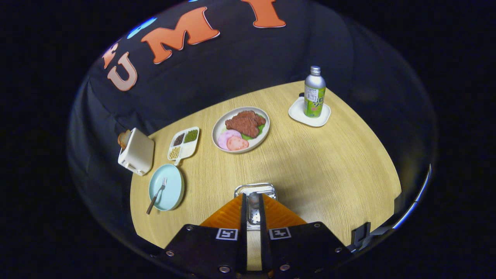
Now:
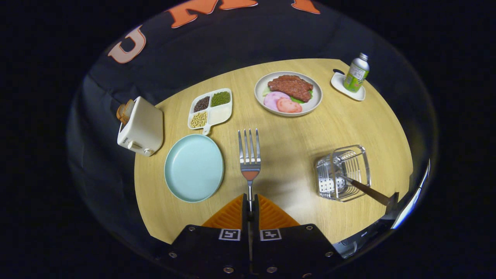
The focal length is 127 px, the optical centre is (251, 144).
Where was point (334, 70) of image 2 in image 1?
[300, 95]
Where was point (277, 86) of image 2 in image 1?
[232, 124]
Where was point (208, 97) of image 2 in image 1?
[184, 134]
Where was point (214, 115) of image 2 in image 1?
[184, 150]
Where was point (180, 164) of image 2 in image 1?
[158, 185]
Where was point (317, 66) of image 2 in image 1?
[283, 93]
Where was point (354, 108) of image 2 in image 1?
[309, 137]
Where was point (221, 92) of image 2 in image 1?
[193, 130]
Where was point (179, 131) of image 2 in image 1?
[162, 159]
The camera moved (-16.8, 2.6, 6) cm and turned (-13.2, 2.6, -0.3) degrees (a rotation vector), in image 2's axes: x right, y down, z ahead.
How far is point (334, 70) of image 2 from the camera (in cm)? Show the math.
Match in image 1: (300, 95)
Lens distortion: too large to triangulate
Depth by eye ≈ 36.7 cm
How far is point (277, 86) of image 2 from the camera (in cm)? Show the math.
Match in image 1: (232, 124)
Lens distortion: too large to triangulate
Depth by eye ≈ 34.7 cm
